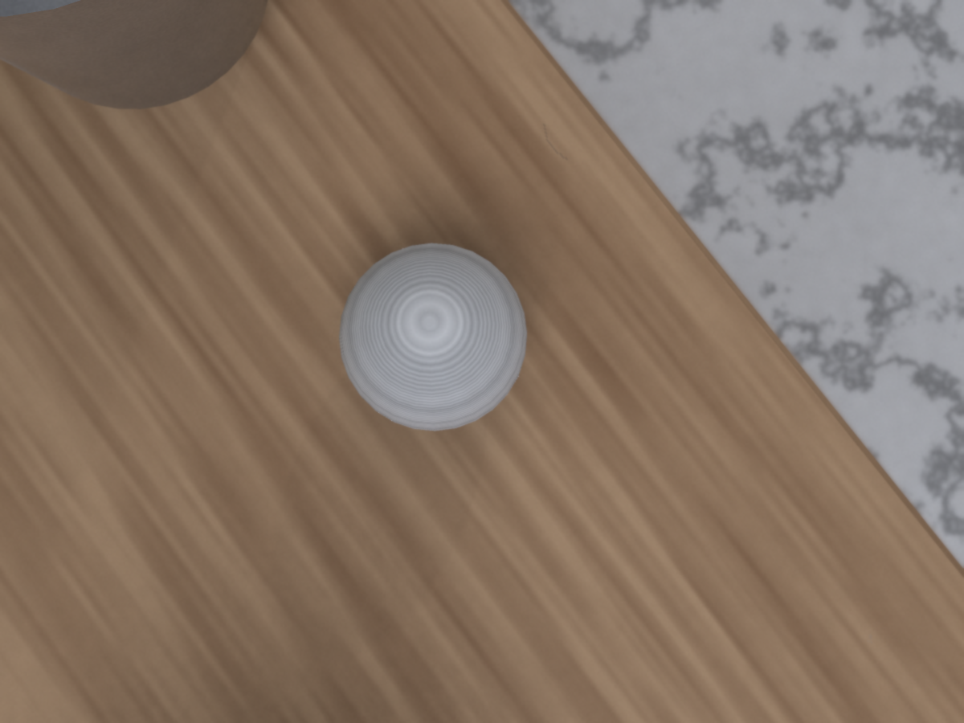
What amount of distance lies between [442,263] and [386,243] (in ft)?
0.130

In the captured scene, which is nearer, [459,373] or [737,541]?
[459,373]

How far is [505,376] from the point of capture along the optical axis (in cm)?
26.7

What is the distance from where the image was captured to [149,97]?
293mm

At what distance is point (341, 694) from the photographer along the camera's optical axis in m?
0.287

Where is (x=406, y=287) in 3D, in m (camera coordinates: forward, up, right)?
(0.260, 0.015, -0.015)

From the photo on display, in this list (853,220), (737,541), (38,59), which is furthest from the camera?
(853,220)

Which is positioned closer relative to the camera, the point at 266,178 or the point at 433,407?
the point at 433,407

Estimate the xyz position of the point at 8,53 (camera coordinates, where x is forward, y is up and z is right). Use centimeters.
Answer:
(24.7, 5.9, -9.0)

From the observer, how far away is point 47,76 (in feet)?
0.887

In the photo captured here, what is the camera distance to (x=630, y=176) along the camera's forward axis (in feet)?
0.991

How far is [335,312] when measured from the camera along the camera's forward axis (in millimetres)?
298

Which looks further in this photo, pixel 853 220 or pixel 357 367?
pixel 853 220

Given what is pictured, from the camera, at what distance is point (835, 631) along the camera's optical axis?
28.8cm

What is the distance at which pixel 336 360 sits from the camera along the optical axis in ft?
0.972

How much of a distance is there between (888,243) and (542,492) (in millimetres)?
941

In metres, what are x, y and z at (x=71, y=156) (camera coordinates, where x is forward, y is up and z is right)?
(0.303, 0.048, -0.096)

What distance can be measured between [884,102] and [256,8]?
98.5 centimetres

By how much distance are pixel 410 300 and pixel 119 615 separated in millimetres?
100

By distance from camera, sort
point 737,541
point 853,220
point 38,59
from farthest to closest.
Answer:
point 853,220 > point 737,541 > point 38,59

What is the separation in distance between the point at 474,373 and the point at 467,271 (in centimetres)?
2.1

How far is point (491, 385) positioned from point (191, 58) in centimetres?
9.5

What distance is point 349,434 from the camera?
0.294 meters
